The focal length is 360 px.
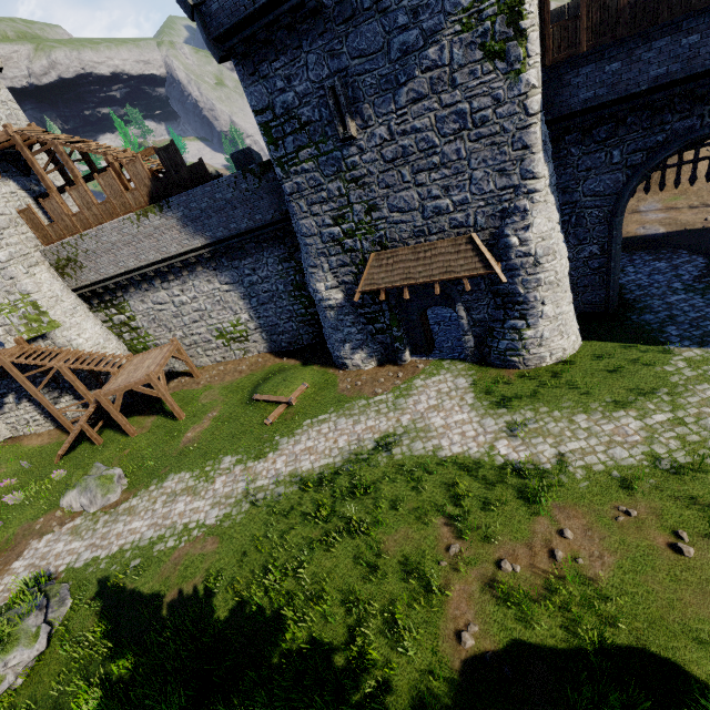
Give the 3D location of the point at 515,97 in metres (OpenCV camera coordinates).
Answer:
(4.79, -7.71, 10.62)

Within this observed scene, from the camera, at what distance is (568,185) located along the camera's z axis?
14.1 meters

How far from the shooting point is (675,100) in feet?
38.3

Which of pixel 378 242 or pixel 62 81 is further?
pixel 62 81

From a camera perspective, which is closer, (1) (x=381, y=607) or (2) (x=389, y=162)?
(1) (x=381, y=607)

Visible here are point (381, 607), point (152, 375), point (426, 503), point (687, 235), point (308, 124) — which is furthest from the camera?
point (687, 235)

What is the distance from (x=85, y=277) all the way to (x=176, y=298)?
208 inches

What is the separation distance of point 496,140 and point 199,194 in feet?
45.1

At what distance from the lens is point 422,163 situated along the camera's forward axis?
12.6 metres

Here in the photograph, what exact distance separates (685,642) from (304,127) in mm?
17730

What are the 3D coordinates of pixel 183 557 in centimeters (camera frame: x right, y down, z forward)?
(-604, 714, 1252)

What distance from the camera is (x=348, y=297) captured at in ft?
56.5

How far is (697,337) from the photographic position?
524 inches

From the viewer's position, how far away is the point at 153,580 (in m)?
12.1

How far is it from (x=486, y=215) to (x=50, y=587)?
68.2 feet

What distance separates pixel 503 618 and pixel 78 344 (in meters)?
24.5

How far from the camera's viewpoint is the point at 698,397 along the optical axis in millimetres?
11281

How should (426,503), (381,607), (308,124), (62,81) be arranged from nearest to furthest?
(381,607) < (426,503) < (308,124) < (62,81)

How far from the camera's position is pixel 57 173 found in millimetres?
24188

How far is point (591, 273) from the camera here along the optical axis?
51.3ft

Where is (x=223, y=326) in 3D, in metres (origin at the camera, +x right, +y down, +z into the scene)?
(-8.30, -1.79, 22.42)

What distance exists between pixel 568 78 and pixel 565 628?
16.1 meters

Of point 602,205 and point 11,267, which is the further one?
point 11,267
